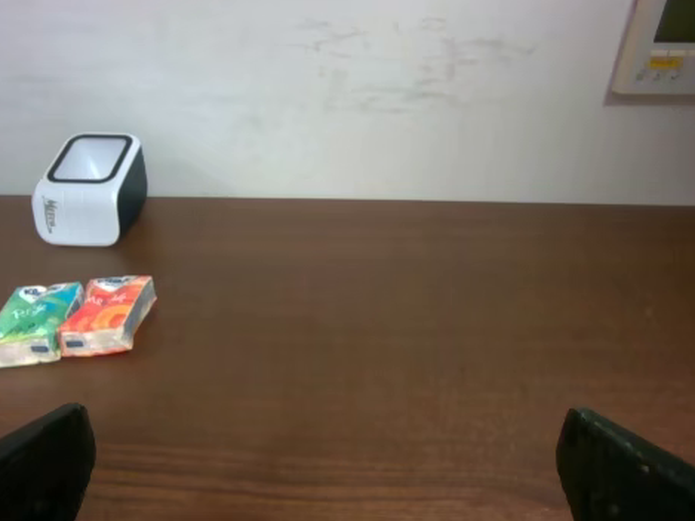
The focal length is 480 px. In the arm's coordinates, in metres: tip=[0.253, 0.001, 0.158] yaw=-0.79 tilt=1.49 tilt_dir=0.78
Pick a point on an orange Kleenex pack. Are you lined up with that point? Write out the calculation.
Orange Kleenex pack: at (95, 332)
Where the gripper would land if lowered straight down: below the image
Offset right in the image: about -0.165 m
Offset up in the image: about 0.210 m
Image right, in the arm's axes = (cos(yaw), sin(yaw)) = (cos(-0.79), sin(-0.79)) = (0.704, -0.710)
Image up, in the arm's axes = (-sin(yaw), cos(yaw)) = (0.710, 0.704)
Move = offset right * image right + offset up * image up = -0.165 * (0.704, -0.710) + 0.210 * (0.710, 0.704) = (0.033, 0.265) m
Target = tip + move = (0.253, 0.001) + (0.033, 0.265) = (0.286, 0.266) m
Length of the move = sqrt(0.033^2 + 0.265^2) = 0.267 m
Lined up (within 0.02 m)? 0.267 >= 0.02, so no
